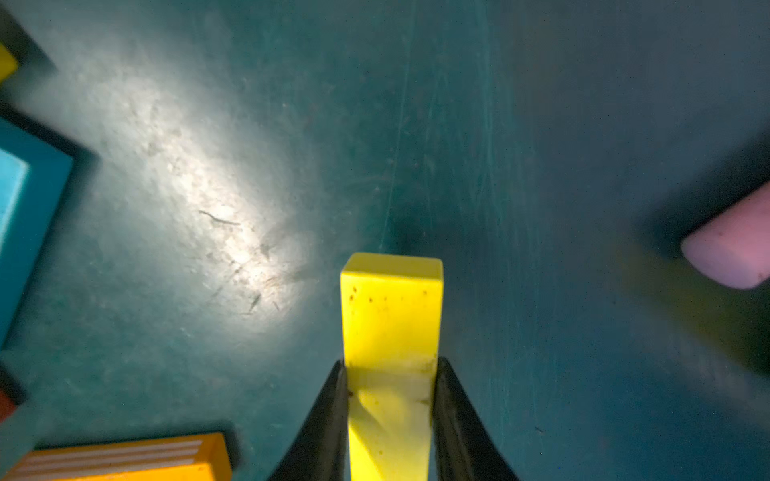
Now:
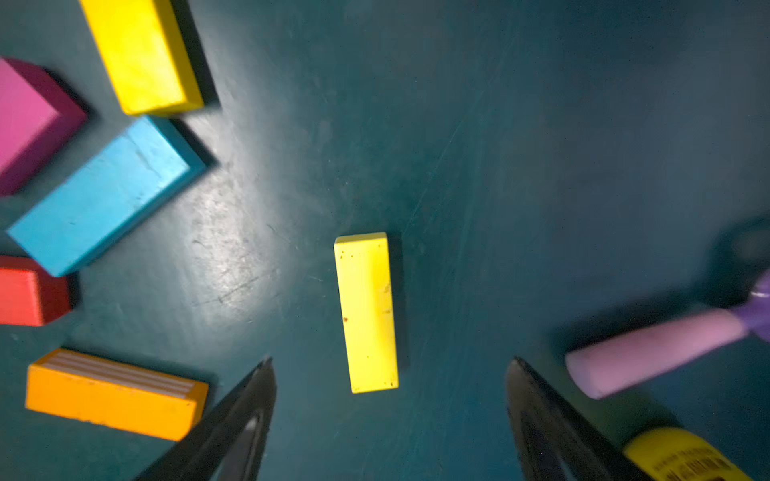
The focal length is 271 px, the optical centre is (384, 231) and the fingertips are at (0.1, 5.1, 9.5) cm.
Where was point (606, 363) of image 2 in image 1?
[755, 232]
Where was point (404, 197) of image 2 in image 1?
[377, 95]
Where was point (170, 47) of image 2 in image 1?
out of view
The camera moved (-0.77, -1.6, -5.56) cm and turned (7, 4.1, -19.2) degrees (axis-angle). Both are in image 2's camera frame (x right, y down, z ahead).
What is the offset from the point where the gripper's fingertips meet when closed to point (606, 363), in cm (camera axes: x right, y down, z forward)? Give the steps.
In image 1: (755, 232)
Lens distortion: small
Corrected for the turn = (755, 232) rotated by (-7, -4.1, 19.2) degrees = (691, 376)
Parallax in x = 691 - 606 = 85 px
Pixels from centre = 691 - 384 = 307 px
Depth = (focal length · move right - pixels from centre · move ahead) / parallax = (271 · (-0.77) - 307 · (-5.56)) / 85 = (-208.67 - (-1706.92)) / 85 = 1498.25 / 85 = 17.6 cm
Right of the camera ≈ 14.5 cm
Down from the camera ≈ 8.1 cm
Offset = (right, down, depth) - fingertips = (14.5, 8.1, 17.6) - (0.1, 5.1, 9.5) = (14.4, 3.0, 8.1) cm
Between the fingers? no
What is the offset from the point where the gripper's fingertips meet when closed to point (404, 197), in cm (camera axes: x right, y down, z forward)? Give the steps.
In image 1: (377, 95)
Lens distortion: small
Corrected for the turn = (377, 95) rotated by (-7, -4.1, 19.2) degrees = (396, 136)
Parallax in y = 136 - 197 = -61 px
Pixels from centre = 136 - 231 = -95 px
Depth = (focal length · move down - pixels from centre · move ahead) / parallax = (271 · (-1.6) - (-95) · (-5.56)) / (-61) = (-433.6 - 528.2) / (-61) = -961.8 / (-61) = 15.8 cm
Right of the camera = (x - centre x) · depth / focal length = (404 - 384) · 15.8 / 271 = 1.2 cm
Down from the camera = (y - centre y) · depth / focal length = (197 - 231) · 15.8 / 271 = -2.0 cm
Offset = (right, down, depth) - fingertips = (1.2, -2.0, 15.8) - (0.1, 5.1, 9.5) = (1.1, -7.1, 6.3) cm
Between the fingers? no
